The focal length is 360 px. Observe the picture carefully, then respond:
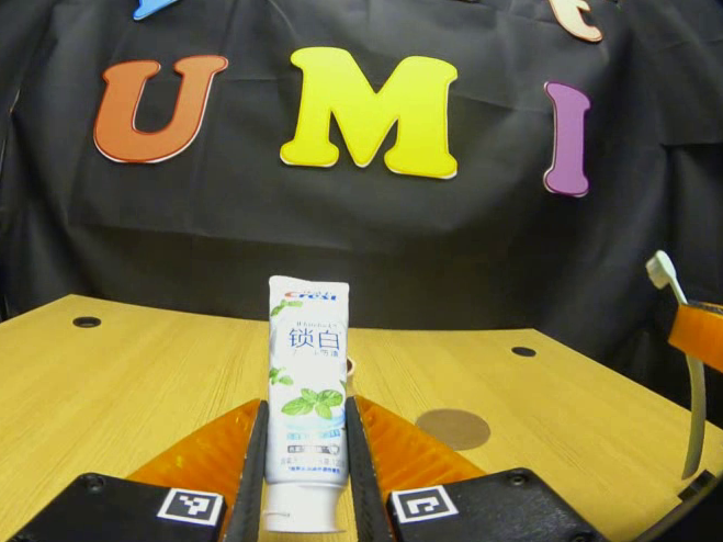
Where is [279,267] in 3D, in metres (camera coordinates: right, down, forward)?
(-0.155, -0.008, 0.650)

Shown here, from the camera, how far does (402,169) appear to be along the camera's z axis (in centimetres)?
65.4

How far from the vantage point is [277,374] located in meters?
0.129

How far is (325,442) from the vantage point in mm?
113

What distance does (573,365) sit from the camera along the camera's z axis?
54.6 centimetres

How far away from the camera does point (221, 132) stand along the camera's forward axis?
602 millimetres

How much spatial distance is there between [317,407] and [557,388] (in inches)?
19.43

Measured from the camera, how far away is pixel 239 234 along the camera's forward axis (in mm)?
627

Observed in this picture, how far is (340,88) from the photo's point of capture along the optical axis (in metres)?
0.617

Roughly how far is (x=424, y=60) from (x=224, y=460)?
2.669ft

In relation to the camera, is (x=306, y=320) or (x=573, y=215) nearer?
(x=306, y=320)

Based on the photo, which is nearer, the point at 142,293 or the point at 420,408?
the point at 420,408

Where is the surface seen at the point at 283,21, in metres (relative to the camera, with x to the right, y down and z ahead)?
(-0.146, -0.632, 0.582)

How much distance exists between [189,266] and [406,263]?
427mm

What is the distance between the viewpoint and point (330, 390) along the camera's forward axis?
0.420 feet

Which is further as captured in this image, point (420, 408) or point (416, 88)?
point (416, 88)

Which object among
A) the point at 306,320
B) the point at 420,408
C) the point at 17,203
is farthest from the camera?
the point at 17,203

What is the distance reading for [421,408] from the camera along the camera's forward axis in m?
0.402

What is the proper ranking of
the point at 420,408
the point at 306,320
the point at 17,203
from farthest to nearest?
the point at 17,203, the point at 420,408, the point at 306,320

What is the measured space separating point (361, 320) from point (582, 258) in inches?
21.69

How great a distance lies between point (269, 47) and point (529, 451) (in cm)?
89.8

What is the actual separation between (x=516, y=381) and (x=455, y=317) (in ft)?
0.836

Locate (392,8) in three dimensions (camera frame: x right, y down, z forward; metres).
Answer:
(0.107, -0.694, 0.606)
